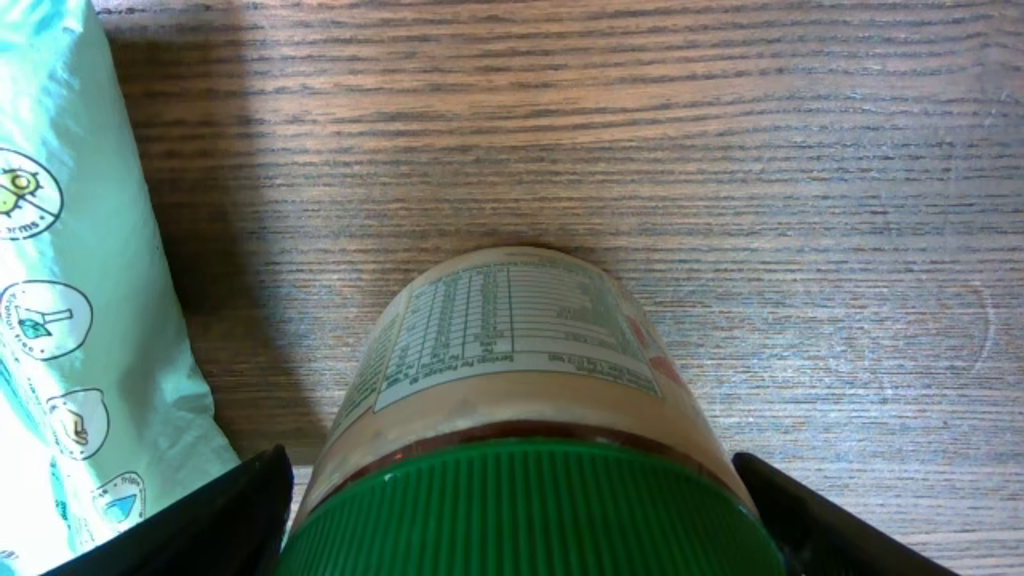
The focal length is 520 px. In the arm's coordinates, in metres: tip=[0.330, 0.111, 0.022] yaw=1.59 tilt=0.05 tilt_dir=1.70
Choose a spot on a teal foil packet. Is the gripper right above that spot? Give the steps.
Teal foil packet: at (116, 445)
Where the gripper would land: (500, 374)
Offset right in the image ≈ -0.071 m
Offset up in the image ≈ 0.005 m (as if seen from straight overhead; perspective puts the point's pixel below the landing spot)
Image right, in the arm's axes = (cos(yaw), sin(yaw)) = (cos(1.59), sin(1.59)) = (-0.019, 1.000)
Image up, in the arm's axes = (-sin(yaw), cos(yaw)) = (-1.000, -0.019)
Move = offset right * image right + offset up * image up = -0.071 * (-0.019, 1.000) + 0.005 * (-1.000, -0.019) = (-0.004, -0.071) m
Target = tip + move = (0.330, 0.111) + (-0.004, -0.071) = (0.326, 0.040) m
Distance to move = sqrt((-0.004)^2 + (-0.071)^2) = 0.071 m
Lined up (within 0.02 m)? 0.071 >= 0.02, so no
